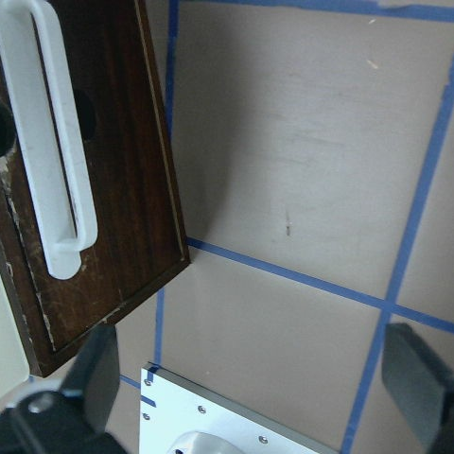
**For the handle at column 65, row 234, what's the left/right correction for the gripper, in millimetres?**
122 mm left

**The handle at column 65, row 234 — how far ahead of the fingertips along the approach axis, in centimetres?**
about 15.2 cm

